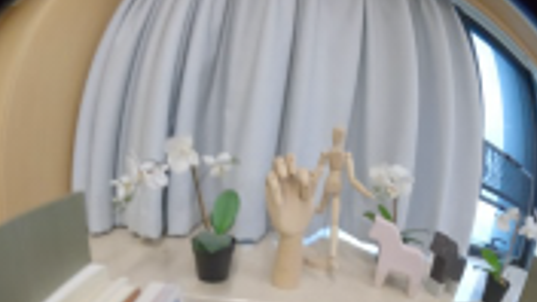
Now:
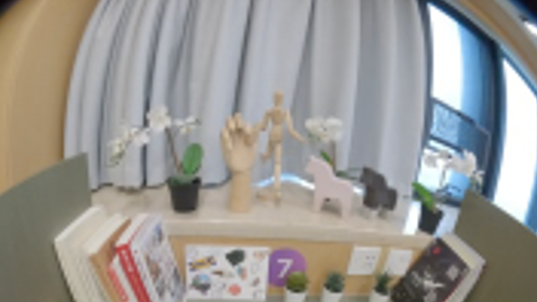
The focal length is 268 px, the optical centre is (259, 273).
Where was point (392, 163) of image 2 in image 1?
[450, 218]
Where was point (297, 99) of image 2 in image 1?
[350, 139]
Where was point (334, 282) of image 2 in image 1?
out of view
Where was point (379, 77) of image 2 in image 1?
[439, 117]
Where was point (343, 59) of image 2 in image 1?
[402, 93]
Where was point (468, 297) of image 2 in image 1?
out of view
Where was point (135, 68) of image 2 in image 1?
[158, 86]
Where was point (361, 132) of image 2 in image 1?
[421, 183]
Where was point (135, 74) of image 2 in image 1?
[158, 93]
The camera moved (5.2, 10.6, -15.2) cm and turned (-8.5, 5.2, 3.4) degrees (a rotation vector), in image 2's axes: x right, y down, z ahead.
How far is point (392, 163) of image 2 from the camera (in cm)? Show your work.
Match in image 1: (450, 218)
Lens distortion: too large to triangulate
Depth by eye ≈ 92.3 cm
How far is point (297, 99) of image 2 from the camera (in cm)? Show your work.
Match in image 1: (350, 139)
Lens distortion: too large to triangulate
Depth by eye ≈ 83.3 cm
